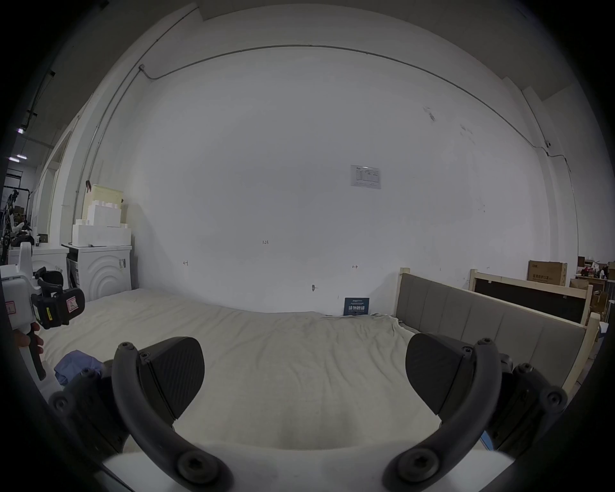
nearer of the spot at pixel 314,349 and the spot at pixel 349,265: the spot at pixel 314,349
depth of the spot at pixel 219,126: 1192 mm
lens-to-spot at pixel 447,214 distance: 1201 mm
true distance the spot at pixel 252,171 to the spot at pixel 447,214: 1571 mm
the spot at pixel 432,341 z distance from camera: 63 mm
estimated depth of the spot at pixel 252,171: 1199 mm
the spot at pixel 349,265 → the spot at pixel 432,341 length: 1167 mm
